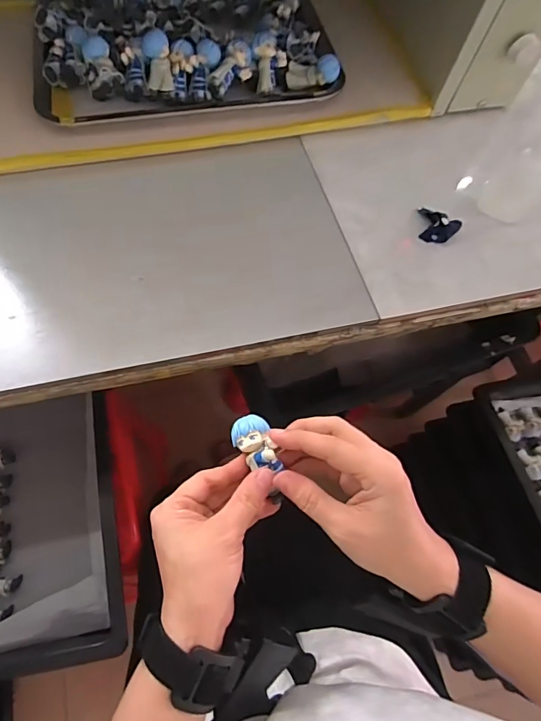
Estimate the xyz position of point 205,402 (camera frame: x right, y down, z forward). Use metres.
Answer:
(-0.181, 0.114, 1.119)

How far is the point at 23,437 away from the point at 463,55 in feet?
2.323

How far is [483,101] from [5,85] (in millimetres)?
554

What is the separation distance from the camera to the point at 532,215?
47.6 cm

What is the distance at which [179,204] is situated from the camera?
45.3cm

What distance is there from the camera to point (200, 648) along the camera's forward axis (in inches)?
9.55

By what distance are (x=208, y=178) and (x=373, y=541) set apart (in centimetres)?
39.5

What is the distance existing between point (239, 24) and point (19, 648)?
815mm

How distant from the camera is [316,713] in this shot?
11.05 inches

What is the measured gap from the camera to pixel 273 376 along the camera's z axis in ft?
2.366

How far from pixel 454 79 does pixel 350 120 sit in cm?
11.3

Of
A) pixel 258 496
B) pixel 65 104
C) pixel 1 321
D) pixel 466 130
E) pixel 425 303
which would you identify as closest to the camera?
pixel 258 496

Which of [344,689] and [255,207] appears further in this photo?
[255,207]

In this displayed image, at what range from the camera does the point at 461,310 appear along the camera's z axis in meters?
0.448

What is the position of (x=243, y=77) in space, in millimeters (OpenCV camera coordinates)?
(-36, -309, 488)

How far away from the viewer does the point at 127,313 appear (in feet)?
1.288

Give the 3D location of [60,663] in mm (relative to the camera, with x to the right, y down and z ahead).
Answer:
(-260, 374, 483)

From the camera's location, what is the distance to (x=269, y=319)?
408 millimetres

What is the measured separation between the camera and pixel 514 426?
759 mm

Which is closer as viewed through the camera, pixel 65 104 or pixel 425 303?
pixel 425 303

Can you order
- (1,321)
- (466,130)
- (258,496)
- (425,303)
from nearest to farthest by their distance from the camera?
(258,496) → (1,321) → (425,303) → (466,130)

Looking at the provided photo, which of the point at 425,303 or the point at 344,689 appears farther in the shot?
the point at 425,303

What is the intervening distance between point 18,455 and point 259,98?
56.0 centimetres
